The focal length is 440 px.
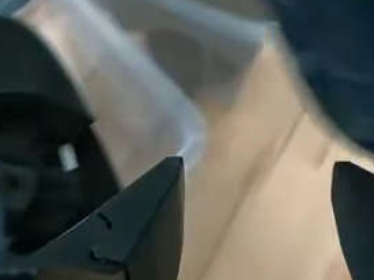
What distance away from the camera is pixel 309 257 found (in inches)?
17.50

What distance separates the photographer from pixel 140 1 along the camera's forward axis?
41.7cm

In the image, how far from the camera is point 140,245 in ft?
0.222

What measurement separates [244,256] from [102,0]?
29.0 cm

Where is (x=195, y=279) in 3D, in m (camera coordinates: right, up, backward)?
(0.009, -0.129, -0.424)

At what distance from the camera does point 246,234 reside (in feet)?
1.476

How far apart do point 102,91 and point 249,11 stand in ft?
0.642

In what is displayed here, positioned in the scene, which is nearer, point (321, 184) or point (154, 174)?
point (154, 174)

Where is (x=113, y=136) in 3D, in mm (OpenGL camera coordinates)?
(-78, 5, -485)

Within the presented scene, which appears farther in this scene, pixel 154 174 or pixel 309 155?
pixel 309 155

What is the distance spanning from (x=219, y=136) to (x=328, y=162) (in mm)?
129

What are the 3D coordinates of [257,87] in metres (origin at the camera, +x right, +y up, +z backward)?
(0.089, 0.066, -0.545)

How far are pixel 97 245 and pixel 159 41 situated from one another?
1.345 feet

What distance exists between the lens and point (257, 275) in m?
0.431

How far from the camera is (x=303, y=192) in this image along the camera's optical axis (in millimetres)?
479

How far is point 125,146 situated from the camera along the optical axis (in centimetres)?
48.1

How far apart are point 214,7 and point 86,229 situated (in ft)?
1.224

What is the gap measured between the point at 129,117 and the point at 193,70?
0.294 feet

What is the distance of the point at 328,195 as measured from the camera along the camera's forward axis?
18.90 inches

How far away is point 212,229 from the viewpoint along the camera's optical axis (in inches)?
17.72
